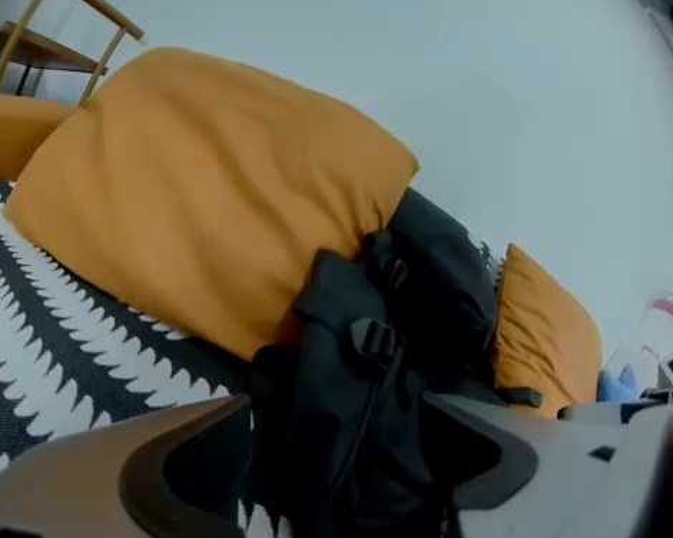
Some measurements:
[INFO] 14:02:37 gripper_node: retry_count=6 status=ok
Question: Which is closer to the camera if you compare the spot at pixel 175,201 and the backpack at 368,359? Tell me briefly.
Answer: Closer: the backpack at 368,359

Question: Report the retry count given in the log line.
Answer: 6

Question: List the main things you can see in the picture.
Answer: Pillows, backpack, patterned fabric, wooden furniture, gripper

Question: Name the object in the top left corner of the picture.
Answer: It is part of a piece of wooden furniture, probably a chair.

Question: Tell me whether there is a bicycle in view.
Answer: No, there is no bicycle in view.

